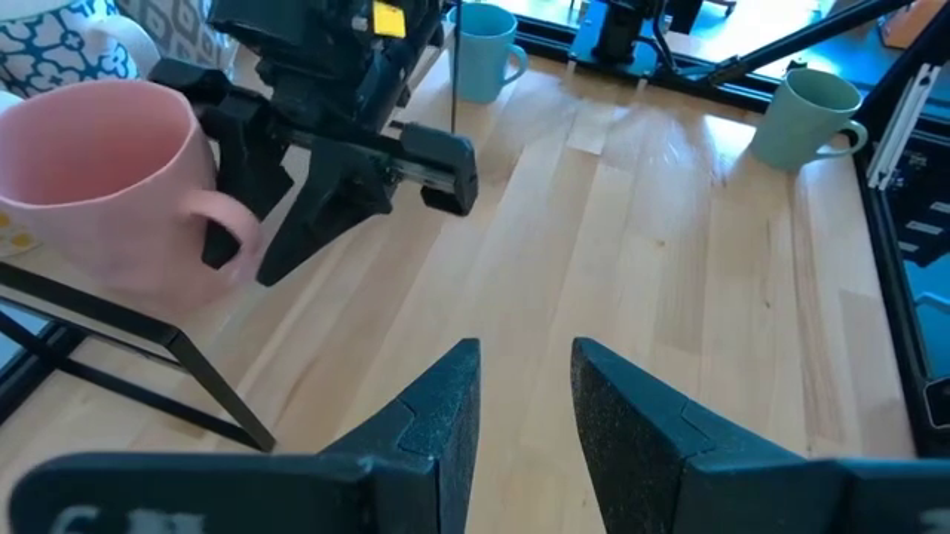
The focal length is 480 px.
Work out how far the gripper fingertips are from the blue-flowered mug located at (70, 43). (in centimeters) Tell me briefly.
Looks like 32.3cm.
Work out how far the gripper fingertips are from the pink mug located at (107, 156). (in centimeters) Tell me briefly.
Looks like 25.1cm.
